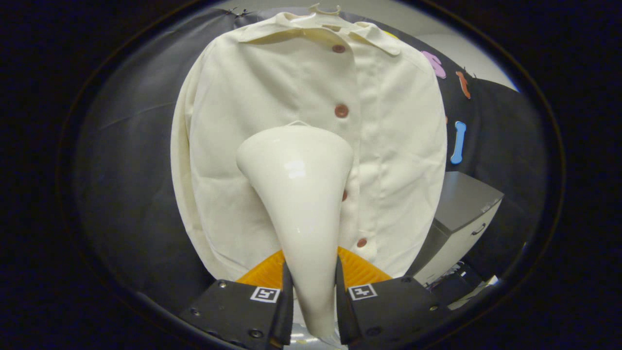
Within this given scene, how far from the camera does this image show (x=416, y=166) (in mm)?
176

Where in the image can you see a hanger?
(333,17)

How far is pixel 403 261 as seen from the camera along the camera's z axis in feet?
0.719

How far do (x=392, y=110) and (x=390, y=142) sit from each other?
0.146 ft

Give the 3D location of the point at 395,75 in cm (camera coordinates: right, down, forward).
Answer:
(10.3, -15.5, 13.7)

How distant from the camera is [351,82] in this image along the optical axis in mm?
137

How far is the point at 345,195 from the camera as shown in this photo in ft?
0.570

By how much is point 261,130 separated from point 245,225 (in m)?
0.127

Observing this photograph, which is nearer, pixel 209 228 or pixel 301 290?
pixel 301 290

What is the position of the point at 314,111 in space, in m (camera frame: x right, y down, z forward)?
(0.000, -0.081, 0.146)

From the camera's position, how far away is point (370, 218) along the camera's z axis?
0.186 m

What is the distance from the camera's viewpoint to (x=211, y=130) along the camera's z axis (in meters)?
0.137

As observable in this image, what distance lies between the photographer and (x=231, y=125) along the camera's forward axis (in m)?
0.140

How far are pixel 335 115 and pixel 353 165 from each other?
0.064 meters

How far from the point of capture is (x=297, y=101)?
0.463ft

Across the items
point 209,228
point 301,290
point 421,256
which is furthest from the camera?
point 421,256

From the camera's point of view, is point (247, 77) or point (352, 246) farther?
point (352, 246)

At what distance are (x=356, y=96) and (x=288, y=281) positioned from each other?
0.653 ft
